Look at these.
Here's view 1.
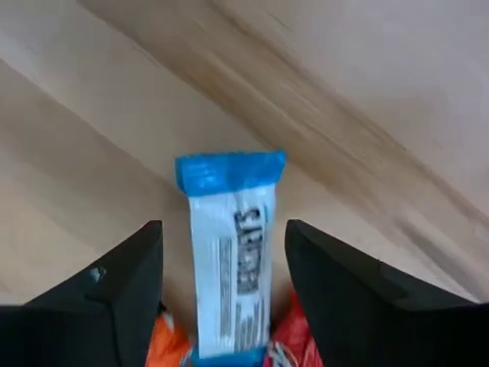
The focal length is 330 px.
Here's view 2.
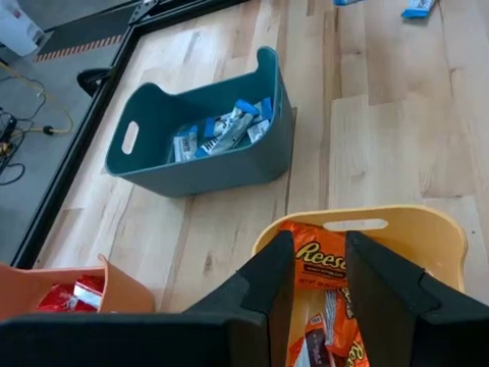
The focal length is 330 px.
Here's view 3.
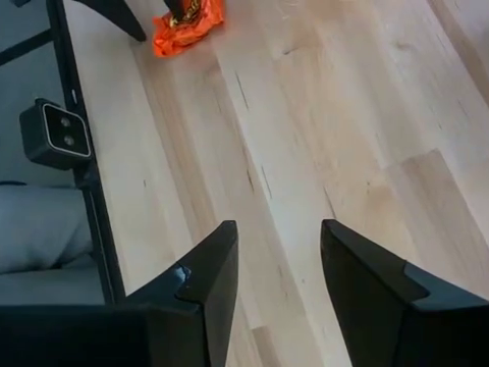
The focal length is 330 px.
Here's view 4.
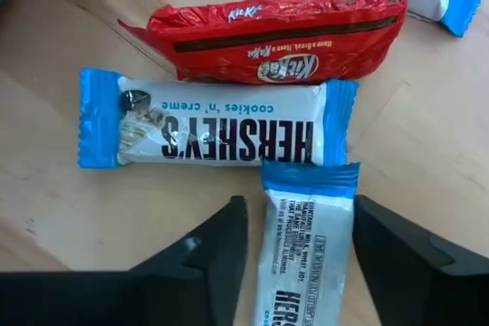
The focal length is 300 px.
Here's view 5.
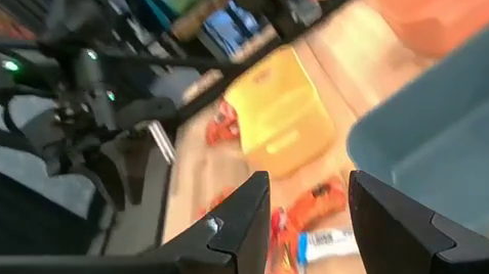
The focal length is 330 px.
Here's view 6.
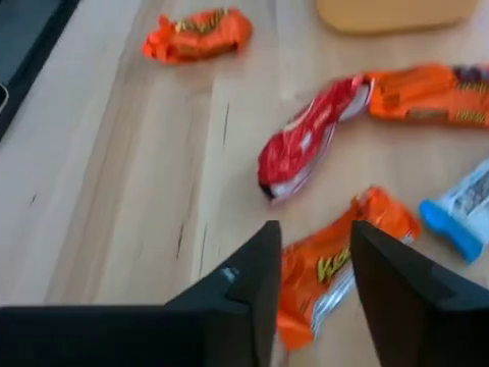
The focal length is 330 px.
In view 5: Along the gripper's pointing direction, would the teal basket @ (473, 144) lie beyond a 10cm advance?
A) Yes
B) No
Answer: A
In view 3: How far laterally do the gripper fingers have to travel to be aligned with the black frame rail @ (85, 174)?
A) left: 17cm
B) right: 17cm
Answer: A
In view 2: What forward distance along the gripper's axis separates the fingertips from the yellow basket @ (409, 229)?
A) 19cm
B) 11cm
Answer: B
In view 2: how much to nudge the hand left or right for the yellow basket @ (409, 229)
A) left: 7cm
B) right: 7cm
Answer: B
